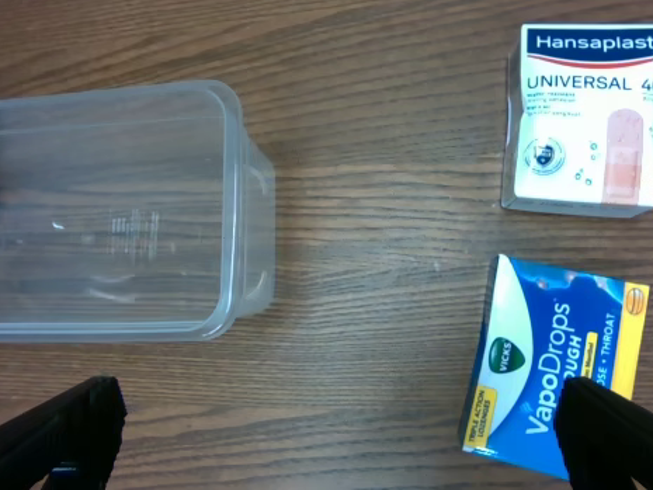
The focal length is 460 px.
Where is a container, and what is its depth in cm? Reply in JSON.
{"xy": [120, 253], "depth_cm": 34.1}
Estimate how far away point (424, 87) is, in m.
0.316
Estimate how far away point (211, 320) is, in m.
0.222
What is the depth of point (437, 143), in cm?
30.8
